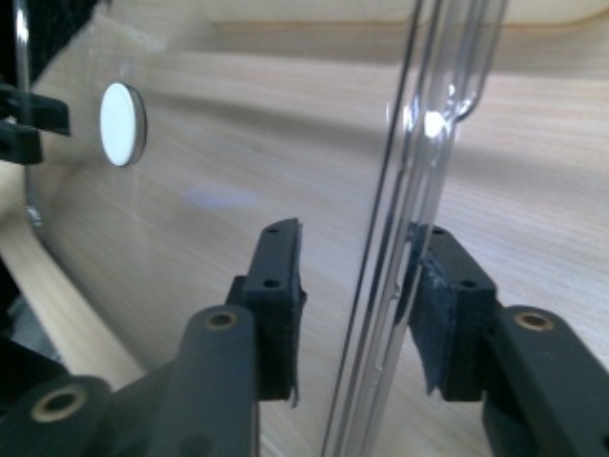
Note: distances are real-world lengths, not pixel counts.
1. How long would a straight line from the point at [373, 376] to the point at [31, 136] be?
Between the point at [373, 376] and the point at [31, 136], the distance is 9.7in.
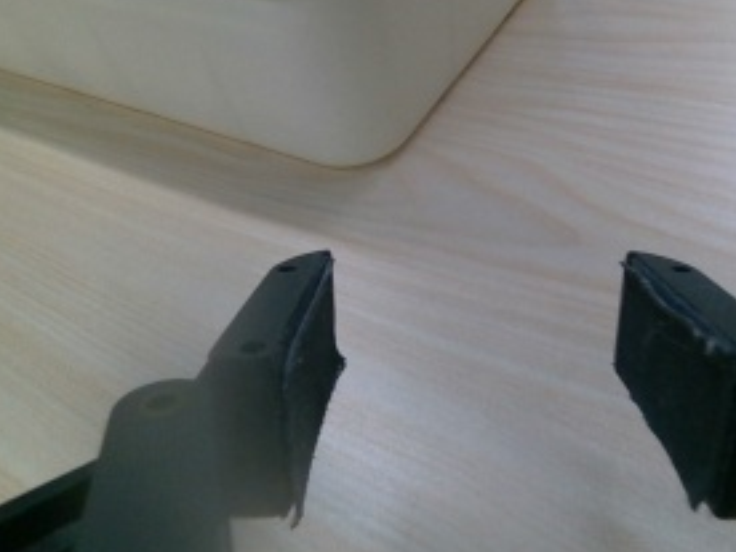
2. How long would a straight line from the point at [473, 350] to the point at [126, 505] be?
Between the point at [473, 350] and the point at [126, 505], the distance is 4.4in.
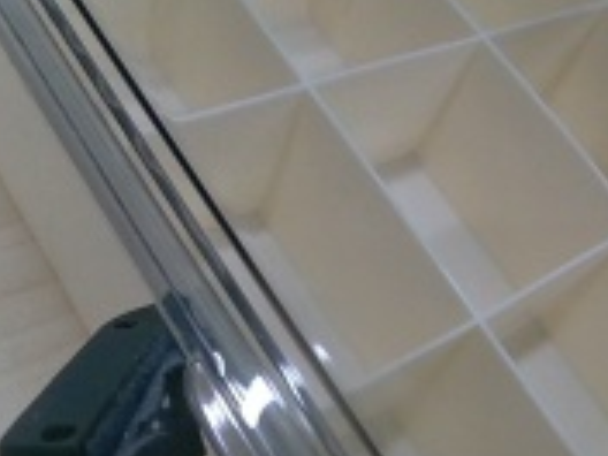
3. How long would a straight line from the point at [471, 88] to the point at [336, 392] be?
Between the point at [471, 88] and the point at [336, 392], the distance is 5.6in.
